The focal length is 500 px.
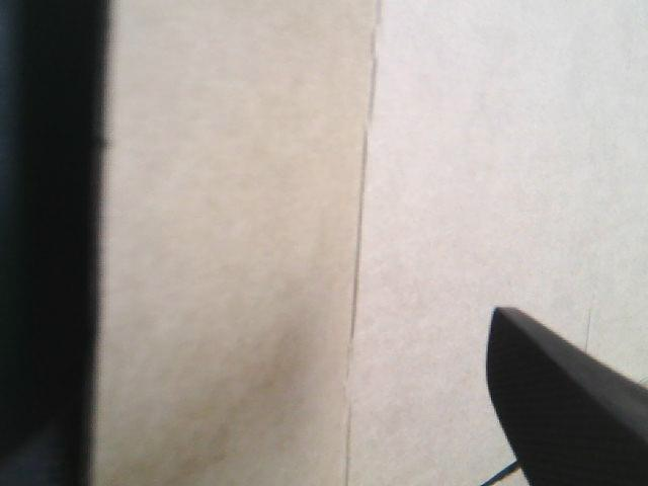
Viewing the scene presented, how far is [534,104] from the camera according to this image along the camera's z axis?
0.208 m

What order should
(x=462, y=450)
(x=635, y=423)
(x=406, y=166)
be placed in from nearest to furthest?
(x=635, y=423) → (x=406, y=166) → (x=462, y=450)

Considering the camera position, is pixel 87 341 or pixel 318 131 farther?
pixel 318 131

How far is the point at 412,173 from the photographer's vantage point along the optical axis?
171 millimetres

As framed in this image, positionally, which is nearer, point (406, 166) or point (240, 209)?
point (240, 209)

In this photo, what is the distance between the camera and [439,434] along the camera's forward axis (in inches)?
8.21

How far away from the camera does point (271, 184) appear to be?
13.6cm

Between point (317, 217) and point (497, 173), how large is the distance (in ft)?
0.297

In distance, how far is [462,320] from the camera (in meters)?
0.204

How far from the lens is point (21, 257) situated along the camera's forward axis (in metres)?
0.102

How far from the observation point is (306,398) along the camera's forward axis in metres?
0.154

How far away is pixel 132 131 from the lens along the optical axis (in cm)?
11.1

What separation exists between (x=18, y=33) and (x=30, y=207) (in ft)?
0.109

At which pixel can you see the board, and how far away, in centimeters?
(232,203), 12.9 centimeters

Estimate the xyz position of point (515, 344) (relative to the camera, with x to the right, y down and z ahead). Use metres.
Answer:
(0.040, 0.026, 0.104)

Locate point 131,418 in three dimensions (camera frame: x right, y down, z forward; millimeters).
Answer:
(-38, 40, 102)

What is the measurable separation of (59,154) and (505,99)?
6.27 inches
